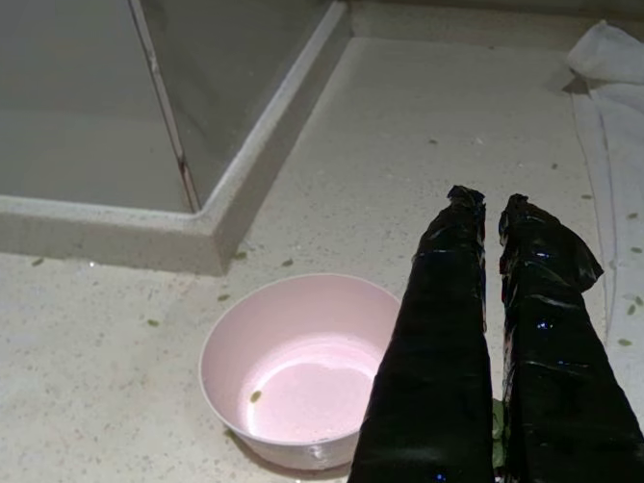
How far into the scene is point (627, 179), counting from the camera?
Somewhere near 495 mm.
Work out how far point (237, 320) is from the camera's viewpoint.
375 mm or so.
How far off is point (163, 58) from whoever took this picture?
378 mm.
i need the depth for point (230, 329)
Roughly 371 mm.
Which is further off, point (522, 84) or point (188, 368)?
Point (522, 84) lies farther out.
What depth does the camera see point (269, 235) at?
Its depth is about 485 mm.
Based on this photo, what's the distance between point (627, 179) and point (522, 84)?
Roughly 179 mm in a straight line.
